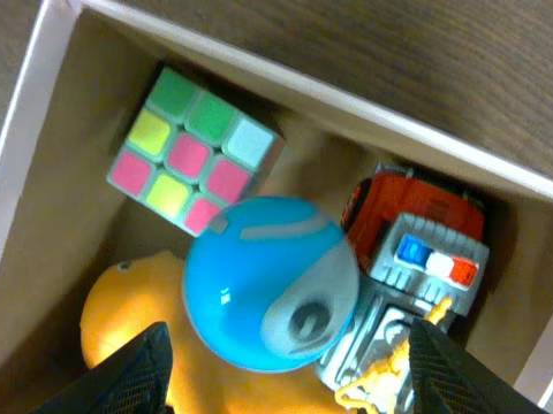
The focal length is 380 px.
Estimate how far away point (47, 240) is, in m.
0.160
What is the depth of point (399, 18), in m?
0.200
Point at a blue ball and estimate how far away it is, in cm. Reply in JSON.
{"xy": [272, 265], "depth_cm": 11.8}
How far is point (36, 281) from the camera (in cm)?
16.5
